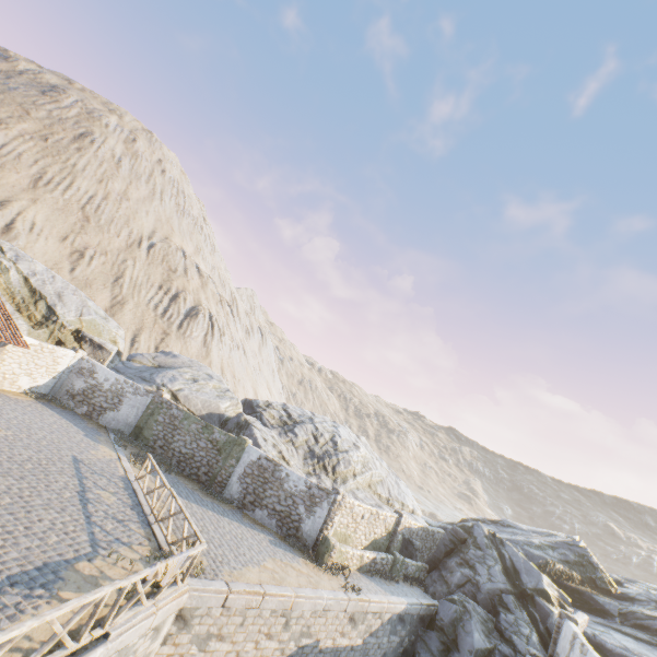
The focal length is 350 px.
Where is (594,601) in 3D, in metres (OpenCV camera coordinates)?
(16.14, 16.63, 21.12)

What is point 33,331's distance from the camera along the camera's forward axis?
21167 mm

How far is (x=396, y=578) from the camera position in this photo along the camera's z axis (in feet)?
65.2

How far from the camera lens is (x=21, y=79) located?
201 feet

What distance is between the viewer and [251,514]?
18.2m

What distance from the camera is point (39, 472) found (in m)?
12.1

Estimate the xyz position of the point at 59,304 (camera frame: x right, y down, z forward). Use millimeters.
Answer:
(-18078, -1581, 23554)

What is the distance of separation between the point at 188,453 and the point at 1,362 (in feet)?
34.6

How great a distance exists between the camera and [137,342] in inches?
1623

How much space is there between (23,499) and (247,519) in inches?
388

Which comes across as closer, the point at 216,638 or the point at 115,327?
the point at 216,638

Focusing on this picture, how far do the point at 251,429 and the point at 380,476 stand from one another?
1402 centimetres

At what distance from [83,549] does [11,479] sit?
3.86 m

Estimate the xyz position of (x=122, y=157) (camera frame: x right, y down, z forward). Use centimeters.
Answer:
(-3819, -3159, 6526)

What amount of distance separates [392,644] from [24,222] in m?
52.1

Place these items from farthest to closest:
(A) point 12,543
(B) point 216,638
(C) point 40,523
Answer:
(B) point 216,638 → (C) point 40,523 → (A) point 12,543

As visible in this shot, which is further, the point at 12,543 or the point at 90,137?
the point at 90,137

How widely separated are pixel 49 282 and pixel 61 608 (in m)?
24.9

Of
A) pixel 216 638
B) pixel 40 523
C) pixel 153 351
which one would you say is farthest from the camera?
pixel 153 351

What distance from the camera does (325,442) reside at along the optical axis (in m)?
28.3

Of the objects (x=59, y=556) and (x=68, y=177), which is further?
(x=68, y=177)

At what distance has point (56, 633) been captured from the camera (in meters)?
5.87

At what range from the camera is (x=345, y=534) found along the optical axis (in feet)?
60.7
